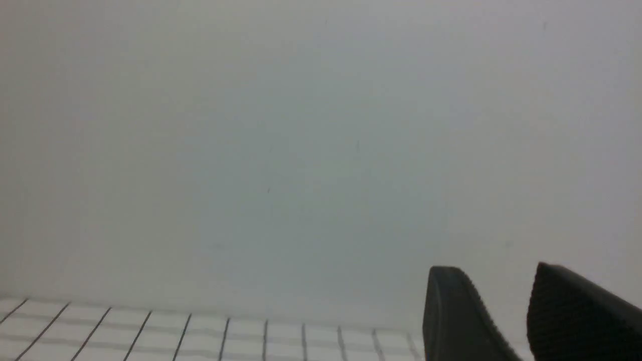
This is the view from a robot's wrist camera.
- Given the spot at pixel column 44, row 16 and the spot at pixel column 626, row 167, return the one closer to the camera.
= spot at pixel column 44, row 16
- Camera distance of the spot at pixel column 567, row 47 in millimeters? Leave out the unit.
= 551
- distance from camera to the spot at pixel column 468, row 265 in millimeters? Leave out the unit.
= 621
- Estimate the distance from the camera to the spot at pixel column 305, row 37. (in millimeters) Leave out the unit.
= 515
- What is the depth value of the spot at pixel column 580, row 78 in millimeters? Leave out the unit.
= 566
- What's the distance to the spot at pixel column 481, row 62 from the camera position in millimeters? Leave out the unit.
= 546
